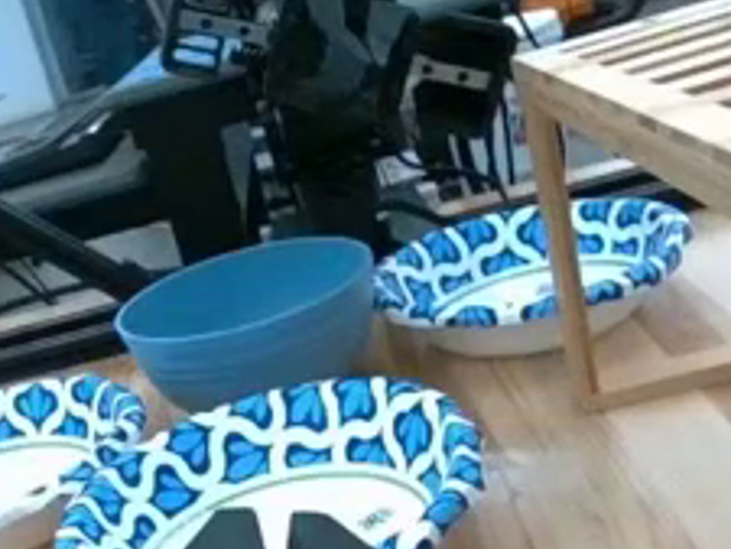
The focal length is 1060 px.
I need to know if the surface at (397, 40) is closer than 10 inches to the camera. nope
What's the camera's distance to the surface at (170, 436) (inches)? about 20.3 inches
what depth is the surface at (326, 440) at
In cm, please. about 51.5 centimetres
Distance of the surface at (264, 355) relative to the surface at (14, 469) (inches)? about 6.8 inches
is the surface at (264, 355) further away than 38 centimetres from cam yep
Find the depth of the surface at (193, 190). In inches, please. about 46.3 inches
